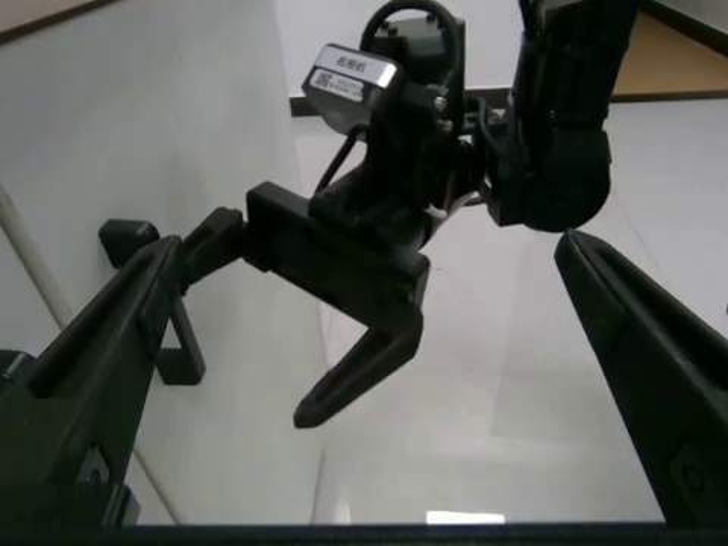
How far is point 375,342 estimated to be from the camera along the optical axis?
243mm

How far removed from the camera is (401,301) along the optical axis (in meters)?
0.241

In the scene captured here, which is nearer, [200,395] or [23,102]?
[23,102]

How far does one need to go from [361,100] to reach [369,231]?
0.209 ft

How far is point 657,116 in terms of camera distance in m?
1.843

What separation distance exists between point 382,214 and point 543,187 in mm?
112

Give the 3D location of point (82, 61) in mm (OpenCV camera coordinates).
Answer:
(-122, -92, 208)

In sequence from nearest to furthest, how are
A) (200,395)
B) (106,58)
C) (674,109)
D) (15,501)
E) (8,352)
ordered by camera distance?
(15,501) < (8,352) < (106,58) < (200,395) < (674,109)

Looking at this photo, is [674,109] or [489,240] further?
[674,109]

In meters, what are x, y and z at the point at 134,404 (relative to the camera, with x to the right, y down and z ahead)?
(-0.045, 0.025, 0.093)

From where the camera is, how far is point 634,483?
0.769m

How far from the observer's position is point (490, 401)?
2.868 ft

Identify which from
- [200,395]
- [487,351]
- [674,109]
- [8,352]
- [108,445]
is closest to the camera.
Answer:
[108,445]

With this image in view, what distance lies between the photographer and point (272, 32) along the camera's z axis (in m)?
0.474

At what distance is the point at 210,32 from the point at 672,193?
1427 millimetres

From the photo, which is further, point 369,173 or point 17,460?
point 369,173

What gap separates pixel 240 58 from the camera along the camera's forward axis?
15.33 inches

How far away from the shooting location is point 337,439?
2.661 feet

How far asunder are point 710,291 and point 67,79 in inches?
48.24

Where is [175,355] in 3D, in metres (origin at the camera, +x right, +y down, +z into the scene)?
(-0.100, 0.044, 0.255)

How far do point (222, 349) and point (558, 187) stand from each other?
0.255 meters

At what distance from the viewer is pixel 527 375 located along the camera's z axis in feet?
3.019

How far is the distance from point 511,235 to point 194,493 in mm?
1097
